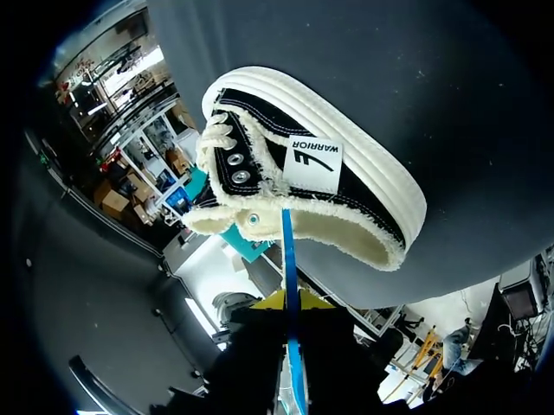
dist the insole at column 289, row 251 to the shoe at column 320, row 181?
4.3 cm.
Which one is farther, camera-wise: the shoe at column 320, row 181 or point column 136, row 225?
Point column 136, row 225.
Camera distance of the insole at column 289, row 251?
10.4 cm.
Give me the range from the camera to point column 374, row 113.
9.6 cm.
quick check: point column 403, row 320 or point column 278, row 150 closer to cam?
Point column 278, row 150.
